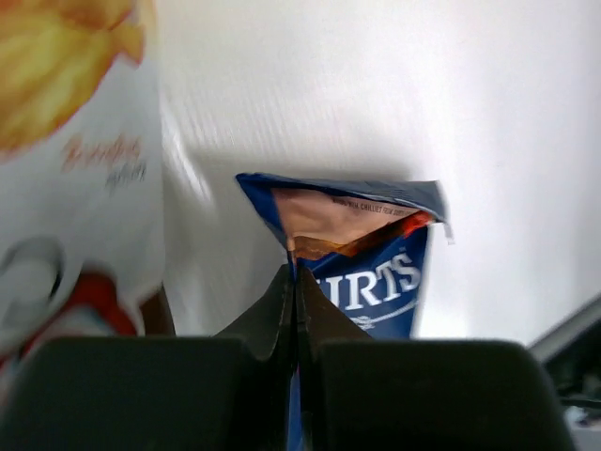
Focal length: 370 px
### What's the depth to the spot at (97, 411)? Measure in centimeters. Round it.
3

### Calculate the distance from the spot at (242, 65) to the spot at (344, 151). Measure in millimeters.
64

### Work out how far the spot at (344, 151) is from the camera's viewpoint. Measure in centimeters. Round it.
19

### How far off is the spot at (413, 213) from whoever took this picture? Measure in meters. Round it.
0.16

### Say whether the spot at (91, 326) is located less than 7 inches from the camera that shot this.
yes

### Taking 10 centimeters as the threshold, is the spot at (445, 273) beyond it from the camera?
yes

